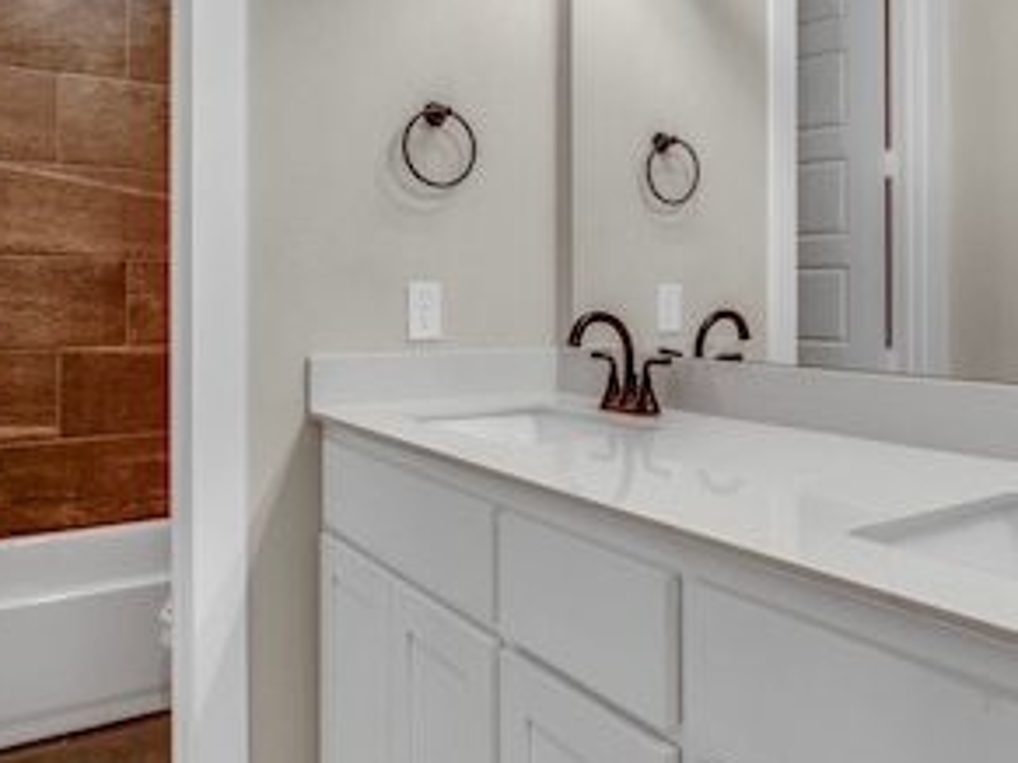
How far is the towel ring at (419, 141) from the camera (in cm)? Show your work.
Endpoints: (439, 101), (439, 192)
Real size ≈ 18.2 cm
Size in pixels = 192 - 101 = 91 px
Focal length ≈ 990 px
Depth = focal length · real size / size in pixels = 990 · 18.2 / 91 = 198.0 cm
